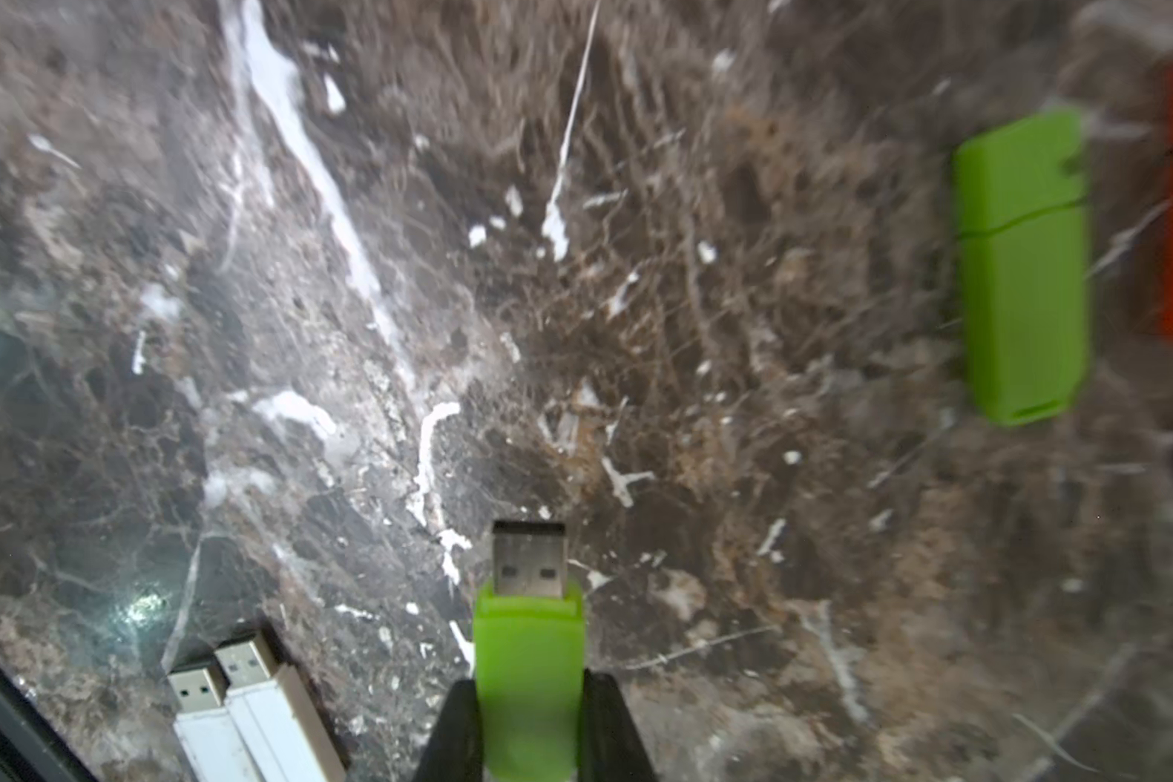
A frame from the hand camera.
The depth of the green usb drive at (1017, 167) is 3.9 inches.
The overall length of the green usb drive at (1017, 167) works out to 2.3 inches.
